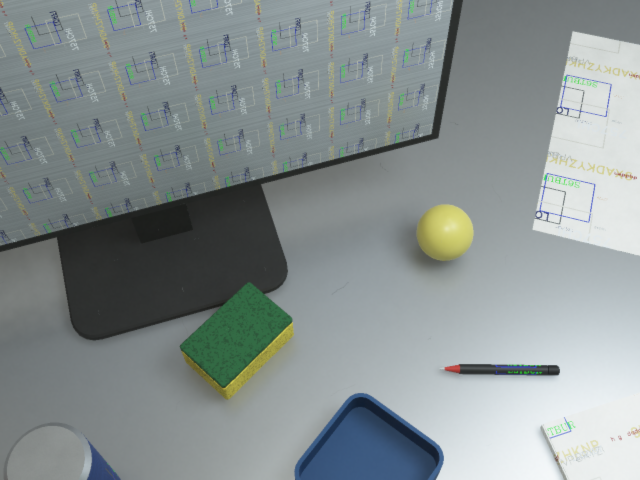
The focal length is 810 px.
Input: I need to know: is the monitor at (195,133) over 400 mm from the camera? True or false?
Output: True
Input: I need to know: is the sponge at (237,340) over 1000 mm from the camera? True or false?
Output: False
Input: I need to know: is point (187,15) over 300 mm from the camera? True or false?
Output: True
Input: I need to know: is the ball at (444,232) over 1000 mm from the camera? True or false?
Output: False
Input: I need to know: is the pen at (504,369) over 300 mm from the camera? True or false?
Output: True
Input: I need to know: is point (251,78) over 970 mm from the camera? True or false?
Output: False
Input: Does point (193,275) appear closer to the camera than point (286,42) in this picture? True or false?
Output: False
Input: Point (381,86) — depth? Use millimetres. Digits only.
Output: 728
